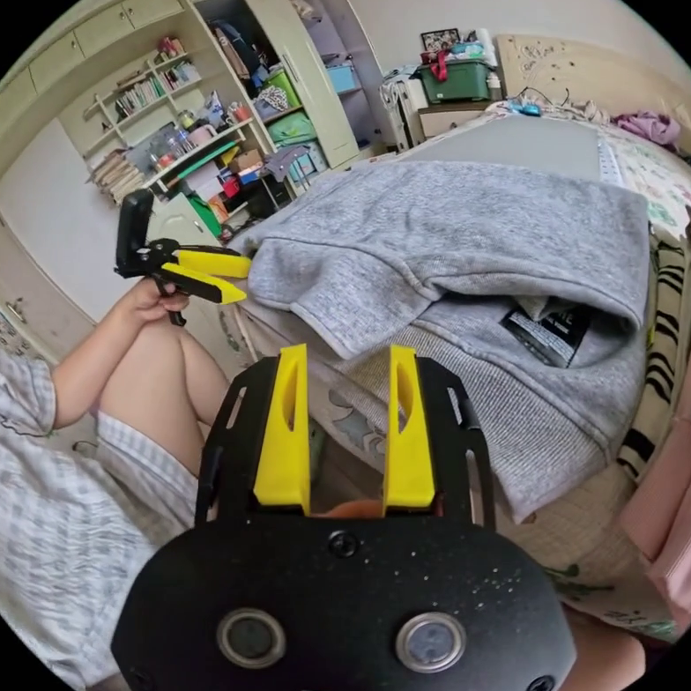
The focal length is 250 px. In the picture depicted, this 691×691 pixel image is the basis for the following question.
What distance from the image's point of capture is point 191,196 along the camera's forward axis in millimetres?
1809

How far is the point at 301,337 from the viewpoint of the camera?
10.32 inches

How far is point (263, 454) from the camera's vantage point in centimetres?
6.8

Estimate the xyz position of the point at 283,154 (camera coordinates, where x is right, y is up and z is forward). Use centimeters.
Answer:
(-45.2, 139.2, 148.4)

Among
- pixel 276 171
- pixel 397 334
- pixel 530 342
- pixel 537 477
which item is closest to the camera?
pixel 537 477

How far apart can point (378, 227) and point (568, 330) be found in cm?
20.9

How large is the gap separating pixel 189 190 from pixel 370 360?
254.5cm

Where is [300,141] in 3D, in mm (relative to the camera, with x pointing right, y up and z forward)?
(-444, 1997, 1951)

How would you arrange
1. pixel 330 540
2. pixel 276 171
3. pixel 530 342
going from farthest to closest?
pixel 276 171, pixel 530 342, pixel 330 540

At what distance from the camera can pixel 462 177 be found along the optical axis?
0.894ft

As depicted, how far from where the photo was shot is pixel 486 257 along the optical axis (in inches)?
6.21

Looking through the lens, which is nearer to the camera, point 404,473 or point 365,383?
point 404,473

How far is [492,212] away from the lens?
0.20 m

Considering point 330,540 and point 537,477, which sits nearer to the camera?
point 330,540

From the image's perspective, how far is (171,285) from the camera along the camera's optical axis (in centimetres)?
24.5

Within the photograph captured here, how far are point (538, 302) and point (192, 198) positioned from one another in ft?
8.58

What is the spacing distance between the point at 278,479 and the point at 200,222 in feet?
7.80

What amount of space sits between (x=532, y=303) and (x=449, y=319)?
0.07 m

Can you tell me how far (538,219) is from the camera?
17.1cm

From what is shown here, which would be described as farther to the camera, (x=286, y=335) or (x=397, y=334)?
(x=286, y=335)

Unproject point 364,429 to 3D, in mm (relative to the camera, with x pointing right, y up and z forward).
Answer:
(20, -89, 255)

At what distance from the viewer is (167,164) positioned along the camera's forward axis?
1.39 metres

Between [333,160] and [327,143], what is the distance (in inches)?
8.01
